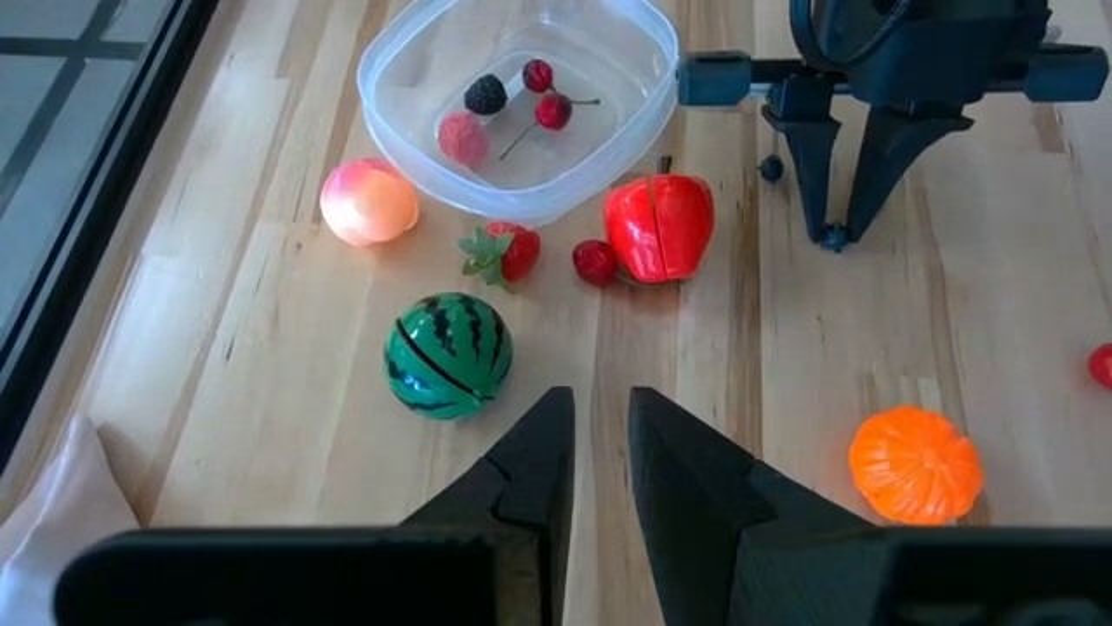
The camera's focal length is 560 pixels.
width of the small red berry at (593, 258)? Use a full sentence.
For the small red berry at (593, 258), the width is 24 mm.
I'm about to grab the striped green ball. How wide is it? Use a full sentence.
A grasp on the striped green ball requires a jaw opening of about 56 mm.
Which is farther away in this picture, the striped green ball or the strawberry at (504, 246)? Use a full sentence.
From the camera's viewpoint, the farther of the striped green ball and the strawberry at (504, 246) is the strawberry.
What's the grasp width for the strawberry at (504, 246)? Use a full sentence.
The strawberry at (504, 246) measures 39 mm across.
Compute the norm of the vector from the strawberry at (504, 246) to the striped green ball at (449, 345). Use a full sentence.
The strawberry at (504, 246) and the striped green ball at (449, 345) are 76 mm apart.
